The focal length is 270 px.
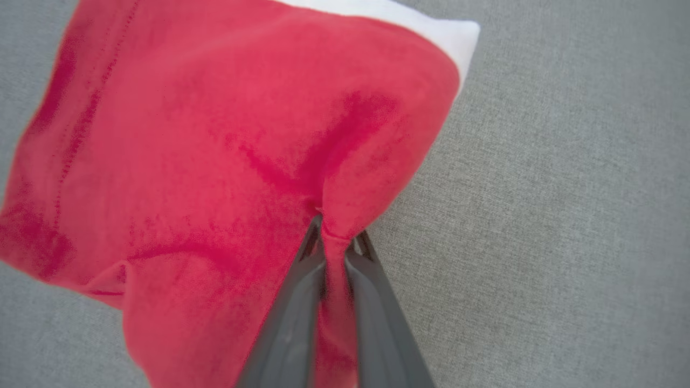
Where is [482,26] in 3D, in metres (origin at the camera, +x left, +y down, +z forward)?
(-0.082, -0.113, 0.156)

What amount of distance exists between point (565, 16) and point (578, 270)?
156mm

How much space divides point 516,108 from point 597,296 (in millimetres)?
108

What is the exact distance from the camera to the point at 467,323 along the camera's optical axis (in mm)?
133

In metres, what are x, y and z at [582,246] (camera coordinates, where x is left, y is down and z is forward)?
(-0.124, 0.017, 0.135)

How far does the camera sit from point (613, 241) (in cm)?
13.6

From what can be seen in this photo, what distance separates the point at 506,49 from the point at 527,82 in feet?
0.08

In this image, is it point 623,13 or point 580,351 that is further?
point 623,13

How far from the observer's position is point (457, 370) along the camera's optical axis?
0.13m

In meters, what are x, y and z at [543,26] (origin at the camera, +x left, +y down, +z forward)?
(-0.121, -0.115, 0.156)

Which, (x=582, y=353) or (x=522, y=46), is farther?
(x=522, y=46)

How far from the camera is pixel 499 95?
147 mm

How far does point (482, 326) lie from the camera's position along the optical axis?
0.13 m

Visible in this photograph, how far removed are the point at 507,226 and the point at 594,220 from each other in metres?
0.05

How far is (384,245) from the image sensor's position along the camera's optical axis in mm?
137

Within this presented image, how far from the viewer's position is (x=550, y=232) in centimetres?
13.6

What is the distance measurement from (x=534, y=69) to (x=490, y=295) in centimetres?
13.2

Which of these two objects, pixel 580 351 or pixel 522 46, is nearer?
pixel 580 351

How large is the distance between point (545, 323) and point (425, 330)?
2.42 inches

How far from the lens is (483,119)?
0.14 meters

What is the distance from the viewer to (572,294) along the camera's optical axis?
13.3 centimetres
